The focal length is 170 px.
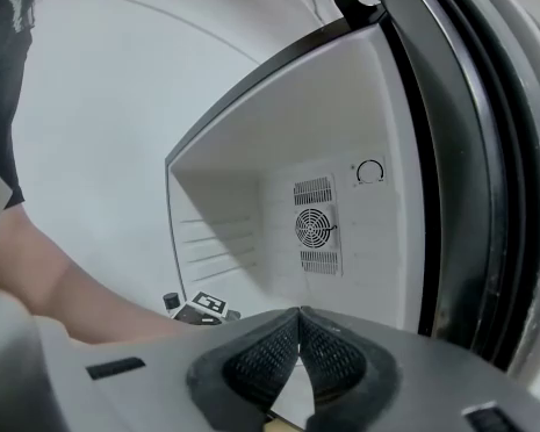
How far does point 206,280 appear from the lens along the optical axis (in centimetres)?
34.7

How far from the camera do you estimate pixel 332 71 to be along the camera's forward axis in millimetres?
101

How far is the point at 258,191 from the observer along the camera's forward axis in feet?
1.431

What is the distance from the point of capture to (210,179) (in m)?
0.359

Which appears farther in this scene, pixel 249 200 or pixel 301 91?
pixel 249 200

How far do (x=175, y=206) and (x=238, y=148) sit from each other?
6.64 inches

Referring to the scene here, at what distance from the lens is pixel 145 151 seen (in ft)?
1.761

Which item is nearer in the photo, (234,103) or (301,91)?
(301,91)

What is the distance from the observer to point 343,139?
0.228m

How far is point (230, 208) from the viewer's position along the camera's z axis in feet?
1.294

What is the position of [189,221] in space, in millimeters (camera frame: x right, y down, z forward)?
(-156, 10, 335)

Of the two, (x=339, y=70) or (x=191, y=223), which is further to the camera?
(x=191, y=223)

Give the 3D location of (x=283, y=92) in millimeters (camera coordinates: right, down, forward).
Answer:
(8, -105, 131)

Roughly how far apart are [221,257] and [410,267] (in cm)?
35.9

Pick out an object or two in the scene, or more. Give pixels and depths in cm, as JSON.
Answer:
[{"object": "fan vent", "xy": [314, 227], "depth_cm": 33.1}]

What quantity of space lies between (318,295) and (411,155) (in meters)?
0.344

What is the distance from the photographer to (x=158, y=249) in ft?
1.631

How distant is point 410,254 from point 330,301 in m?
0.302
